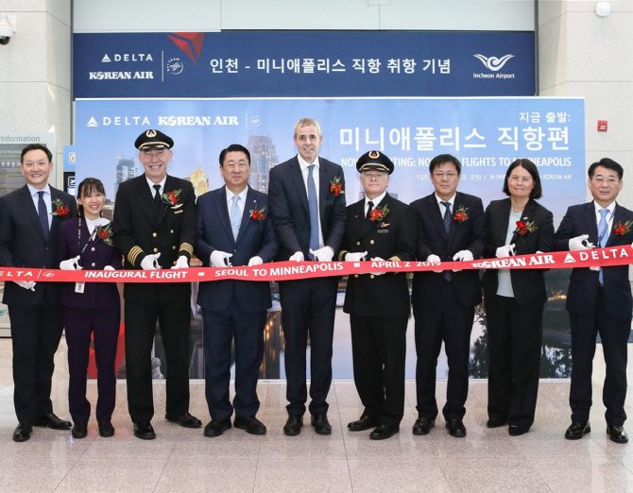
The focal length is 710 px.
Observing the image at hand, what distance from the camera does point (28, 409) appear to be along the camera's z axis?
428 centimetres

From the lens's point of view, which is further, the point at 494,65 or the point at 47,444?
the point at 494,65

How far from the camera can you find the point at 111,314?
427 centimetres

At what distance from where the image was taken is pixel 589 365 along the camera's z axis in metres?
4.20

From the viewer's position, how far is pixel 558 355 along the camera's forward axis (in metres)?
5.89

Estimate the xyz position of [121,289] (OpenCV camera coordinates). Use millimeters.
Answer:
(-1624, 358, 5949)

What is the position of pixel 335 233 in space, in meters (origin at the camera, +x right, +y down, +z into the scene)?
(0.12, -0.08, 4.35)

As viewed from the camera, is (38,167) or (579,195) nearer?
(38,167)

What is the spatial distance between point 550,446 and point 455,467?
706 millimetres

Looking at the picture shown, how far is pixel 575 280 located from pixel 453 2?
5586mm

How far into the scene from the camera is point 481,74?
880 centimetres

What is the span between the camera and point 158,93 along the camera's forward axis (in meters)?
8.72

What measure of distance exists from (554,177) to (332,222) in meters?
2.23

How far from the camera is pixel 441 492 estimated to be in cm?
337

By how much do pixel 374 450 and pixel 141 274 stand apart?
1.69 meters

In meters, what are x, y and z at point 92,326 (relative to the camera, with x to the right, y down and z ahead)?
(-1.34, 0.48, 4.28)

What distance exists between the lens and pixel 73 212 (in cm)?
452

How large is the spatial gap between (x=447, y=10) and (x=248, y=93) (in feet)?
8.73

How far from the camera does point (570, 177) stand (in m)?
5.70

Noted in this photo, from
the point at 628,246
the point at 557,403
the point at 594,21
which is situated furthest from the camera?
the point at 594,21

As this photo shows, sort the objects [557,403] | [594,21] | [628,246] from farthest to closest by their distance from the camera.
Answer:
1. [594,21]
2. [557,403]
3. [628,246]

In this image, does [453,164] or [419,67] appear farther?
[419,67]

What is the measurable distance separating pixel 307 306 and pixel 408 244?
72cm
